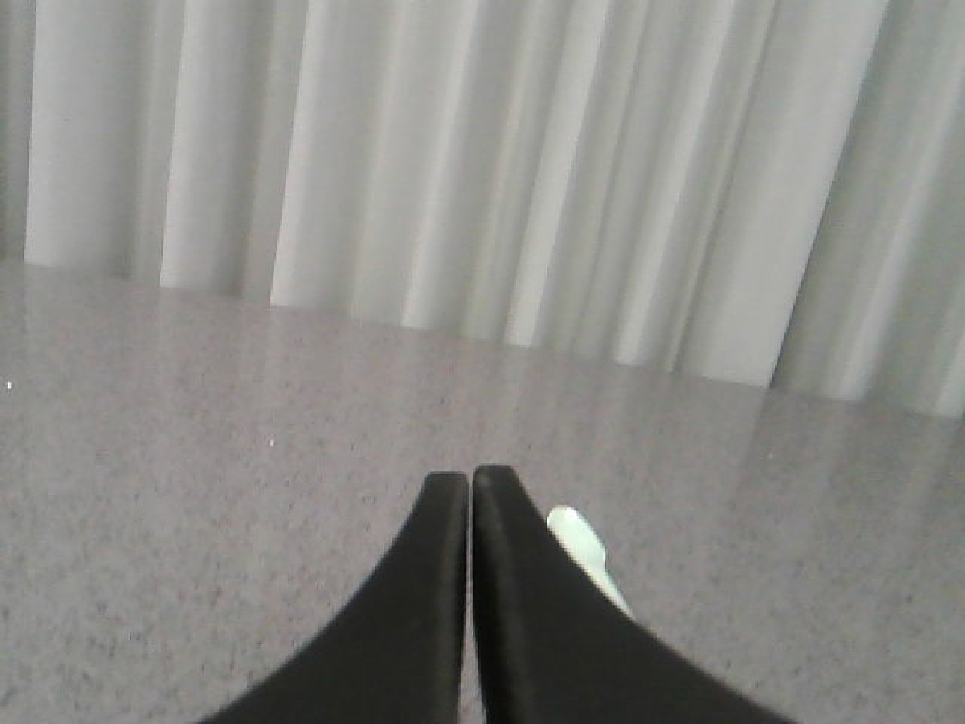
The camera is 23.5 cm above the table.
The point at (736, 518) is 0.0 cm above the table.
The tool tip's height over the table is 17.3 cm.
